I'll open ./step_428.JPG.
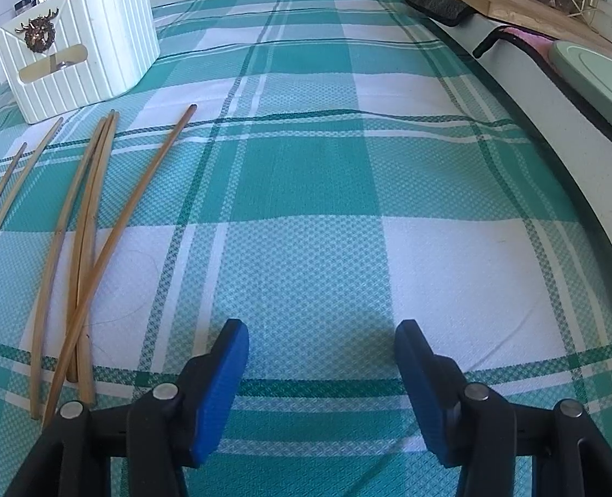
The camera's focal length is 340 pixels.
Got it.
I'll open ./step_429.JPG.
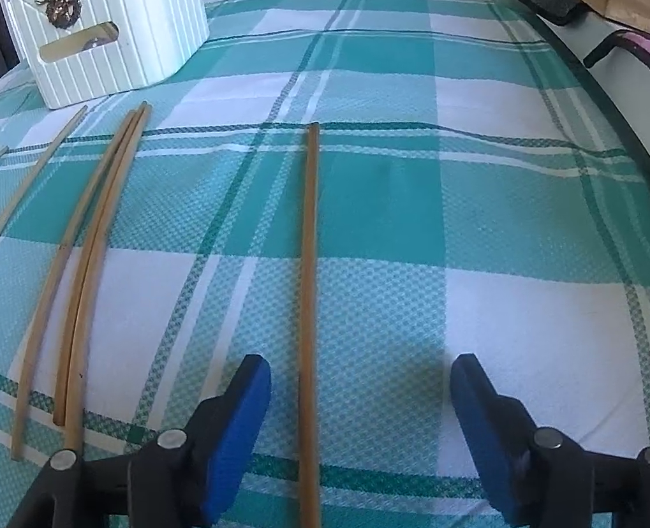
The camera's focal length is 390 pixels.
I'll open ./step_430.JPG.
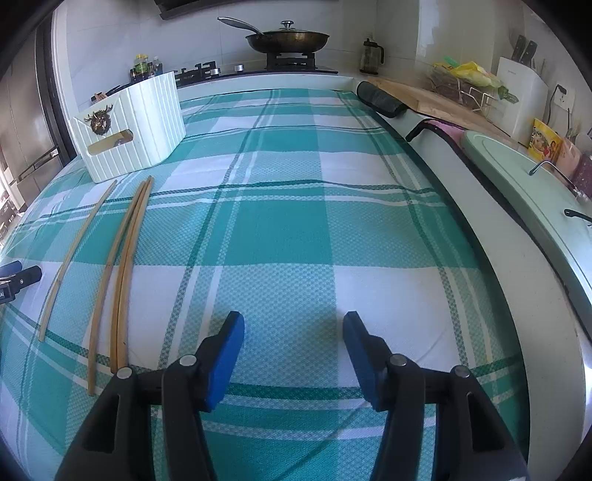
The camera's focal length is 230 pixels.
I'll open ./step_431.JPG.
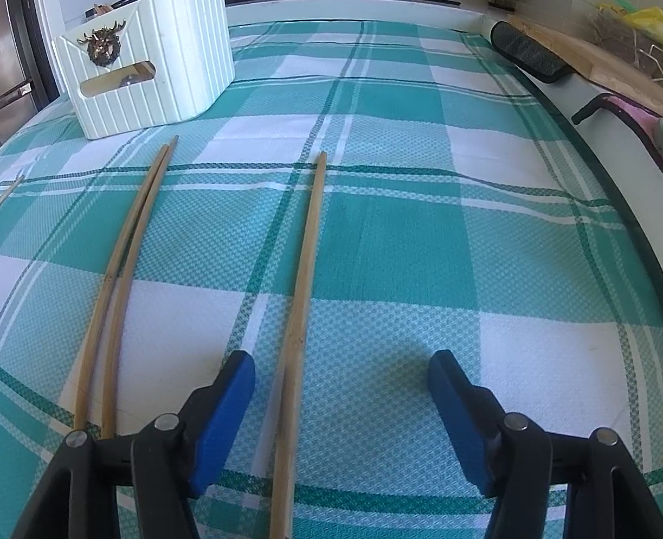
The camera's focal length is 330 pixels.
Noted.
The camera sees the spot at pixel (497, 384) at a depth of 111 mm.
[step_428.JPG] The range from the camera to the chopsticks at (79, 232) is 155 mm.
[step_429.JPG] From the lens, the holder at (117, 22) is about 229 mm away.
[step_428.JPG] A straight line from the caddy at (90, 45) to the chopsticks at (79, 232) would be 195 mm long.
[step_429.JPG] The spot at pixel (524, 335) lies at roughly 122 mm from the camera.
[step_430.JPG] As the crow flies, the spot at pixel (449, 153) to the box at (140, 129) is 353 mm.
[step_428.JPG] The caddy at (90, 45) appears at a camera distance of 214 mm.
